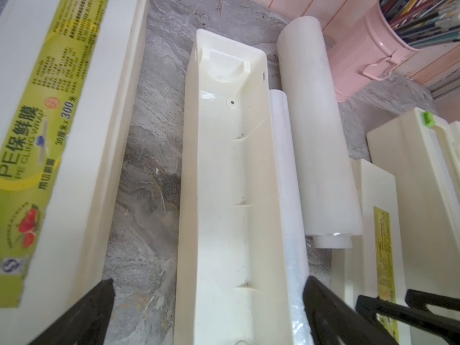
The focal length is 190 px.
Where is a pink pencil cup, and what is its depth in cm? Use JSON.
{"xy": [366, 55], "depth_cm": 28.2}
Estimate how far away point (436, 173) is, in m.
0.263
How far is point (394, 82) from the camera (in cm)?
46.8
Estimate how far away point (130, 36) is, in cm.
15.5
